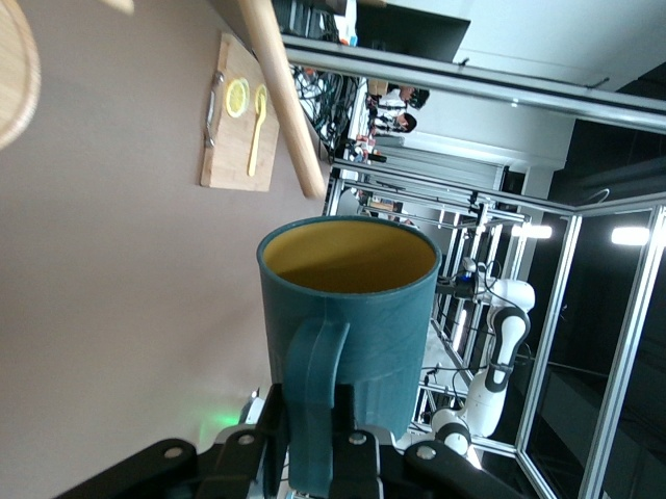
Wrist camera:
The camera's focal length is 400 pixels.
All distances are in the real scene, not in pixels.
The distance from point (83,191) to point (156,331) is 278 millimetres.
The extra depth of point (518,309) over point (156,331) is 568 millimetres.
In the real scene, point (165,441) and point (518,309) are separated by 1230 millimetres, point to point.
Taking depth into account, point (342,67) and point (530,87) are 331 millimetres apart.
